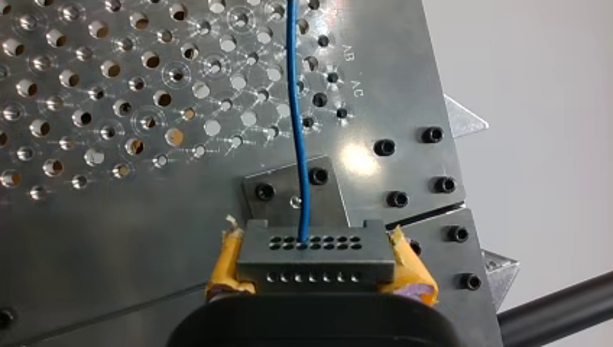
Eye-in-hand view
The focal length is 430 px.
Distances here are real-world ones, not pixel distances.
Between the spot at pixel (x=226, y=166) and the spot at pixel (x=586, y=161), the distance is 25.1 centimetres.
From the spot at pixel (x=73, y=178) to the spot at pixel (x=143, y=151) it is 3.6 centimetres.
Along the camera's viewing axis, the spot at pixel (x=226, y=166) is 23.2 centimetres out.
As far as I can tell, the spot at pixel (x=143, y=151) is 22.4 centimetres from the camera.
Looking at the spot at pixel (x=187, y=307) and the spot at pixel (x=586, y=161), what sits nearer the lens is the spot at pixel (x=187, y=307).
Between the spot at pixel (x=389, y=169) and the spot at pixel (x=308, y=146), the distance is 4.9 centimetres.
